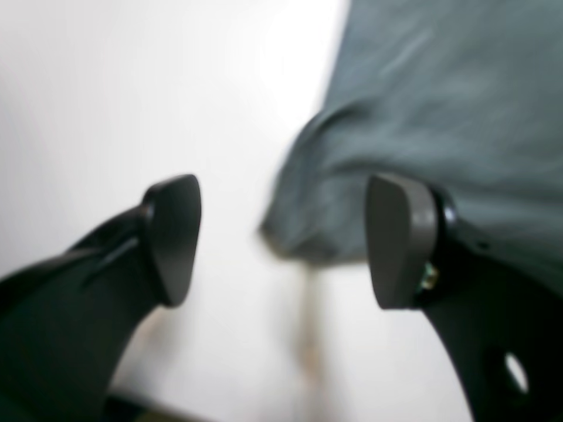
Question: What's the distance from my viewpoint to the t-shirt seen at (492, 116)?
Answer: 17.4 centimeters

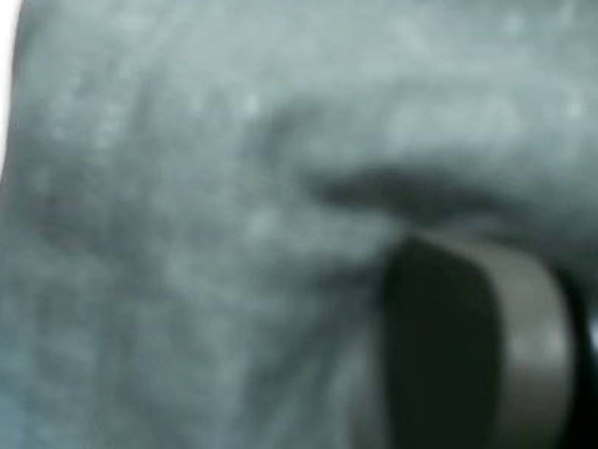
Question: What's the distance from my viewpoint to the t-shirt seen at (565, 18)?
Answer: 12.6 centimeters

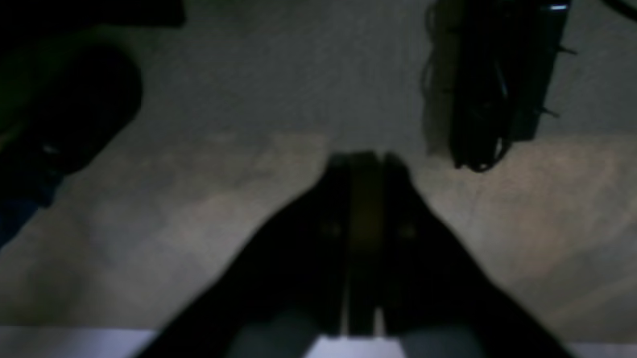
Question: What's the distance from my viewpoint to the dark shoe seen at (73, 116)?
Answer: 72.9 centimeters

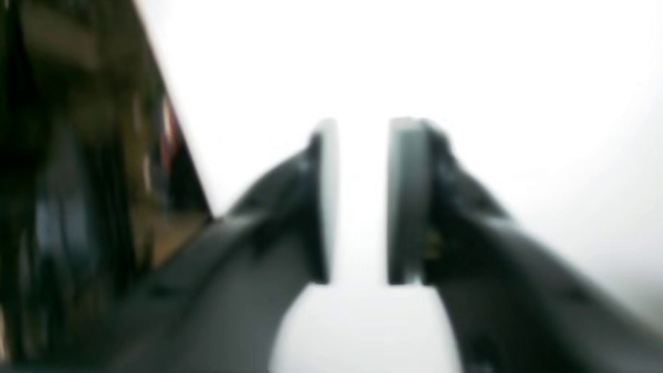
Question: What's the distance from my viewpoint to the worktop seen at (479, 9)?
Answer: 22.0 centimeters

